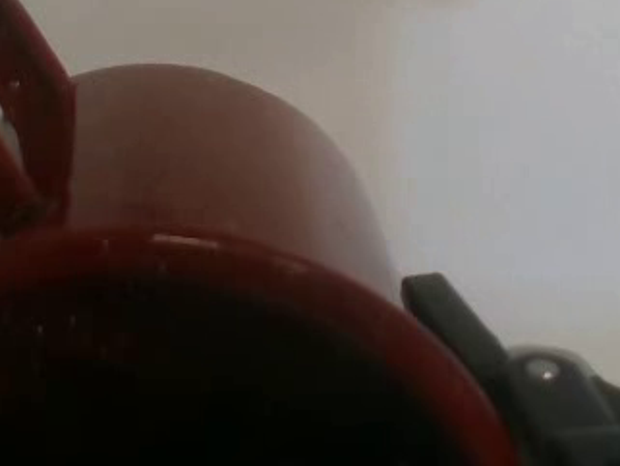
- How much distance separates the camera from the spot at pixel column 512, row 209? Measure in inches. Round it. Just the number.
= 11
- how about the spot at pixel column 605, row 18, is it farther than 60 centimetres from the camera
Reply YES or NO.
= NO
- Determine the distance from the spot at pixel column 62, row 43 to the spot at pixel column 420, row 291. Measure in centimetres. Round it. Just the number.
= 15
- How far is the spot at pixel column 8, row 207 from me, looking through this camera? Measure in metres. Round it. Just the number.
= 0.11
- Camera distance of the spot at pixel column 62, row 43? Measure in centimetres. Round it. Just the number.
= 28
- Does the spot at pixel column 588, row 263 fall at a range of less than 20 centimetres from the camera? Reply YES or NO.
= NO
